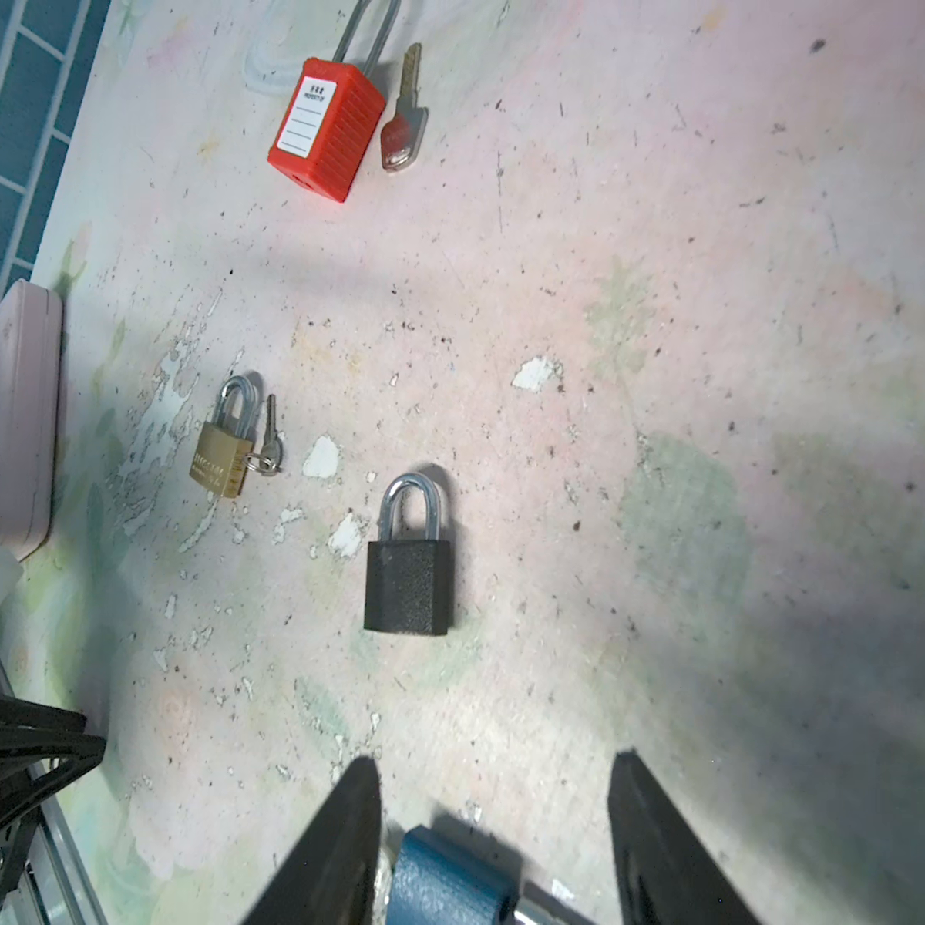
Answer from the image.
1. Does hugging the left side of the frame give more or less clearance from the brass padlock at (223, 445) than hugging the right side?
less
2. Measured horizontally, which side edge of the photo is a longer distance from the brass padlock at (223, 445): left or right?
right
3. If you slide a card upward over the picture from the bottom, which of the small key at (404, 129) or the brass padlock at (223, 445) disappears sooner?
the brass padlock
